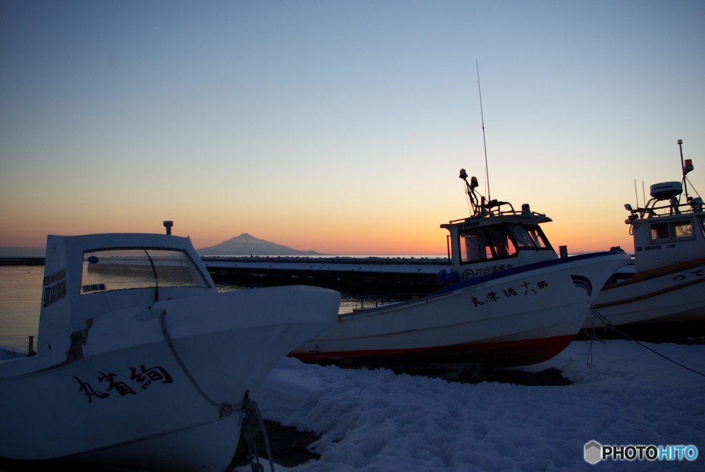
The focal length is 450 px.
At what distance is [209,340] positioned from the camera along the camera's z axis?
3.75 m

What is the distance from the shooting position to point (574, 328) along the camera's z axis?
853cm

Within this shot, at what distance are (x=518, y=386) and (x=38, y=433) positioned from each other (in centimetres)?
676

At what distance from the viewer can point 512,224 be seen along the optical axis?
387 inches

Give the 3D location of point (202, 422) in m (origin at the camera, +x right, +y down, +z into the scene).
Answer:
(-1.39, 1.72, 4.16)

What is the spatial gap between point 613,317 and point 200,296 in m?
12.2

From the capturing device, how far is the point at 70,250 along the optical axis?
4.95 metres

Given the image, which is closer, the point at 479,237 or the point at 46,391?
the point at 46,391

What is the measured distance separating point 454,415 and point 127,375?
163 inches

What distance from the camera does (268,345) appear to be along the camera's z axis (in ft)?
13.3

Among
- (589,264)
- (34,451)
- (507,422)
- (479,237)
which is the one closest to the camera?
(34,451)

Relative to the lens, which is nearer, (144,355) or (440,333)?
(144,355)

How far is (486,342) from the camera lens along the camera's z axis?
8.73 metres

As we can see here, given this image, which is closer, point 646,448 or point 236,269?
point 646,448

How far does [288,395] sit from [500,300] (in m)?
4.16

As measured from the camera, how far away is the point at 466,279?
992cm

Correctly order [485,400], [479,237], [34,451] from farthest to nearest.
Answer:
[479,237] → [485,400] → [34,451]

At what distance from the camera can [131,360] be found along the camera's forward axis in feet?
12.4

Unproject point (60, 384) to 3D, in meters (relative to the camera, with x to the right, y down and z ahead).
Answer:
(-2.71, 1.38, 4.18)

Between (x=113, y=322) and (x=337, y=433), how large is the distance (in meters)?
3.25

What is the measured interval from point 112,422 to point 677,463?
5430 millimetres

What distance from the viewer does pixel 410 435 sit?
5.07 m

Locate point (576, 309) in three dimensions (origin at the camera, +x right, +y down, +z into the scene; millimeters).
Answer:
(4162, 1368, 8367)
